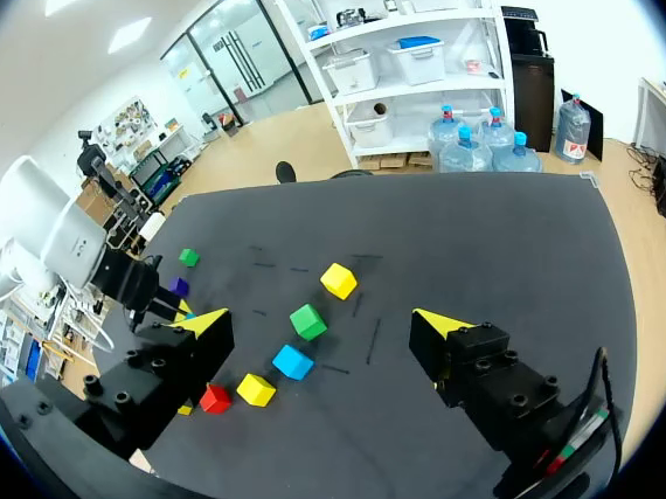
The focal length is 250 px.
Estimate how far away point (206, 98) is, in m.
3.725
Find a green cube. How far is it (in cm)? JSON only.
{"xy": [307, 323], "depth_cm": 27.4}
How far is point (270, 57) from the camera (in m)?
2.868
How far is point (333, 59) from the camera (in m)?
1.263
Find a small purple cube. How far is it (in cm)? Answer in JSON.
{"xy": [178, 286], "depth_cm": 42.2}
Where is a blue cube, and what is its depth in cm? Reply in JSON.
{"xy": [290, 360], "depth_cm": 24.6}
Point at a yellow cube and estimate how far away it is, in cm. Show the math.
Pixel: (339, 281)
Endpoints: (326, 270), (352, 290)
Apparent size = sqrt((352 - 326)^2 + (290 - 270)^2) = 33 px
Physical size ≈ 4.2 cm
Distance from the camera = focal length * physical size / apparent size = 250 * 4.2 / 33 = 31.8 cm
